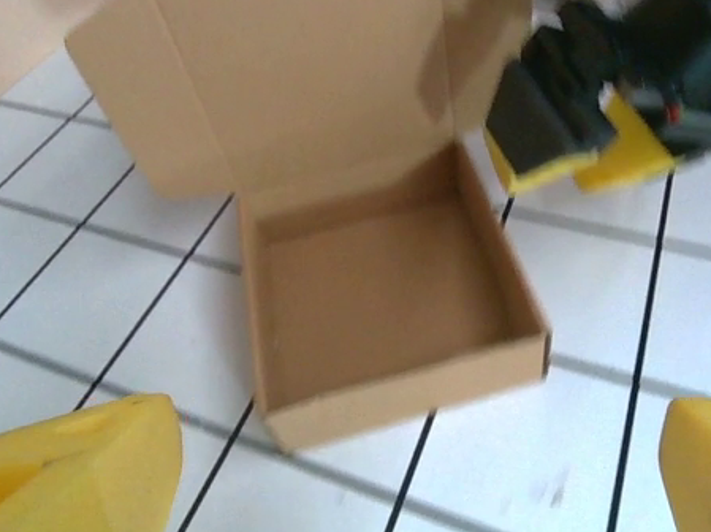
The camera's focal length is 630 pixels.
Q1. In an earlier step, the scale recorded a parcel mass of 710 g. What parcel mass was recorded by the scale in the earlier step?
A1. 710 g

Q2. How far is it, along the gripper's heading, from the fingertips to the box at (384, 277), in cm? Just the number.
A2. 27.0

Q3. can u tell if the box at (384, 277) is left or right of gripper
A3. left

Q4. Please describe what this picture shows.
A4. An open, empty cardboard box rests on a white surface marked with a grid of dark lines, with yellow gripper fingers at the lower edges and a black and yellow mechanical device at the upper right.

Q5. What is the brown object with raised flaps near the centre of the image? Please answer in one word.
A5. Box

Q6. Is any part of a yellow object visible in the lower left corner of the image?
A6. Yes, part of a yellow object is visible there.

